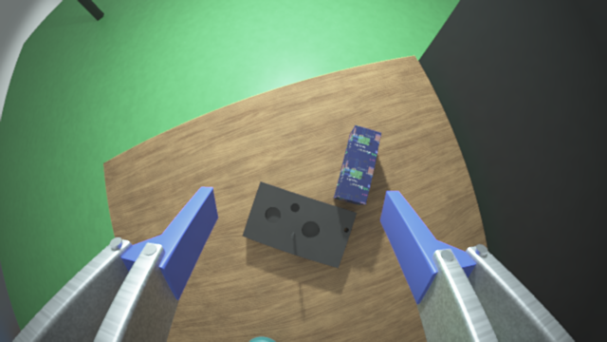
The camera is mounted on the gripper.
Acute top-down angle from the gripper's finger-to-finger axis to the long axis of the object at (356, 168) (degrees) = 75
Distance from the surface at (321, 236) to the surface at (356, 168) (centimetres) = 15.5
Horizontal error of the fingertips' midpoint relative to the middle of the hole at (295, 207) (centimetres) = 2.2
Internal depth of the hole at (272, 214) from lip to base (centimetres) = 0.9
